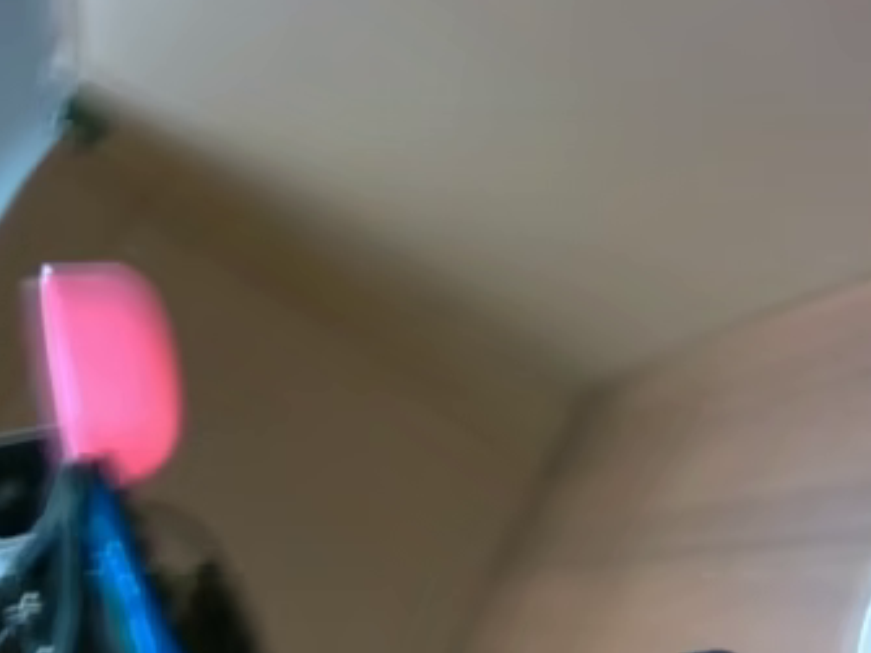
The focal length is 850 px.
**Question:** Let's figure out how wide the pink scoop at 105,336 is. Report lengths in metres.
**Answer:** 0.038 metres

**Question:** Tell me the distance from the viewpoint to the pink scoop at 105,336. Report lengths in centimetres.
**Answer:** 24.5 centimetres

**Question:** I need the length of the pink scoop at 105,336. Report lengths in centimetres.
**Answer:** 6.6 centimetres

